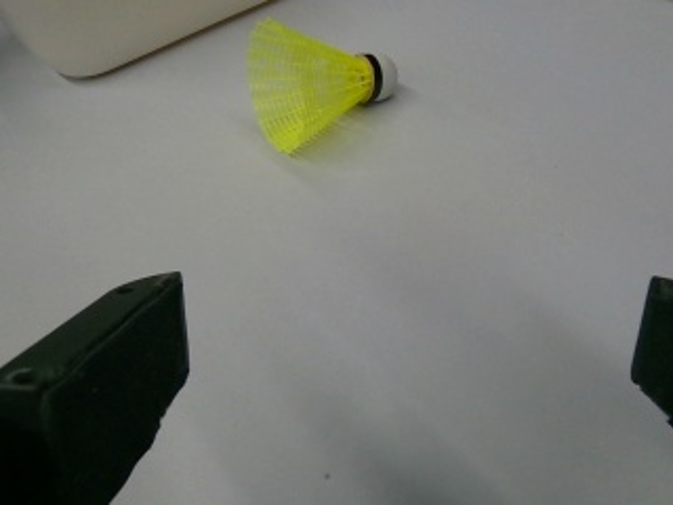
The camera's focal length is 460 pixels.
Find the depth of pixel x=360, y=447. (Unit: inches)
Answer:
5.7 in
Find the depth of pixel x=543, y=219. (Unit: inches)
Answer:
7.6 in
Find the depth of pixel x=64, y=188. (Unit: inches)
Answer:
10.3 in
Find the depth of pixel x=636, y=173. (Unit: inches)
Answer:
7.9 in
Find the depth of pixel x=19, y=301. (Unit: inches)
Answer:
8.3 in
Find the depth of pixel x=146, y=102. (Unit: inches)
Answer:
12.3 in
